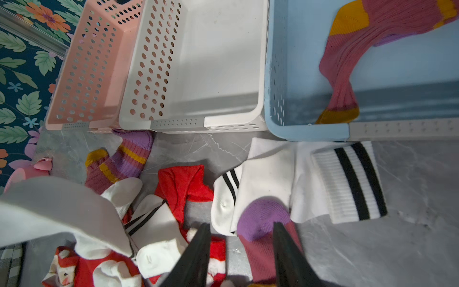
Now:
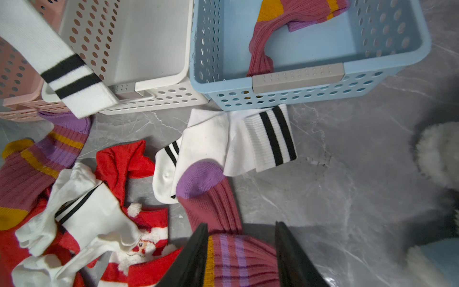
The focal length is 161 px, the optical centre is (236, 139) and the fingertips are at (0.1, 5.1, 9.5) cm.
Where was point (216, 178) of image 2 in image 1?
[281, 220]
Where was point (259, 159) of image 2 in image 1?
[337, 210]
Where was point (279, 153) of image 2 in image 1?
[365, 206]
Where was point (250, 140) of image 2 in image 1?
[324, 183]
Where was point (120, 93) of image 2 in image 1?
[188, 127]
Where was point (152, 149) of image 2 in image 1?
[210, 175]
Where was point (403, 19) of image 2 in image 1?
out of view
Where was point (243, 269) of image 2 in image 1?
out of view
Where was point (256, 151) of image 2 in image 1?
[332, 199]
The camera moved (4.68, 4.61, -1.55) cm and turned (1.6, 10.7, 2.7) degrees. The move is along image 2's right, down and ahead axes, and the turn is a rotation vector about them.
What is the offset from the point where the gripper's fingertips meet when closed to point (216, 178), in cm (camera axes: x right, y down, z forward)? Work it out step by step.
Same point in image 1: (281, 220)
Lens distortion: small
Corrected for the turn = (281, 220) rotated by (-1.6, -10.7, -2.7) degrees = (254, 221)
Disparity in y = 221 - 178 = 43 px
Pixels from centre = 221 - 139 = 82 px
Depth = (focal length * move down - pixels from centre * move ahead) / disparity = (161 * 4.61 - 82 * (-1.55)) / 43 = (742.21 - (-127.1)) / 43 = 869.31 / 43 = 20.2 cm
Right of the camera: about -2.5 cm
Down from the camera: about 4.5 cm
From the fingertips = (right, down, depth) - fingertips = (-2.5, 4.5, 20.2) - (0.1, 5.1, 9.5) = (-2.6, -0.6, 10.7) cm
Between the fingers? no
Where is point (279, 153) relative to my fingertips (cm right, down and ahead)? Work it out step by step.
Same point in image 1: (365, 206)
Lens distortion: small
Corrected for the turn = (365, 206) rotated by (-1.6, -10.7, -2.7) degrees = (325, 198)
Disparity in x = 325 - 279 = 46 px
Pixels from centre = 325 - 236 = 89 px
Depth = (focal length * move right - pixels from centre * move ahead) / disparity = (161 * 4.68 - 89 * (-1.55)) / 46 = (753.48 - (-137.95)) / 46 = 891.43 / 46 = 19.4 cm
Right of the camera = (x - centre x) * depth / focal length = (279 - 236) * 19.4 / 161 = 5.2 cm
Down from the camera = (y - centre y) * depth / focal length = (153 - 139) * 19.4 / 161 = 1.7 cm
From the fingertips = (right, down, depth) - fingertips = (5.2, 1.7, 19.4) - (0.1, 5.1, 9.5) = (5.1, -3.4, 9.9) cm
Between the fingers? no
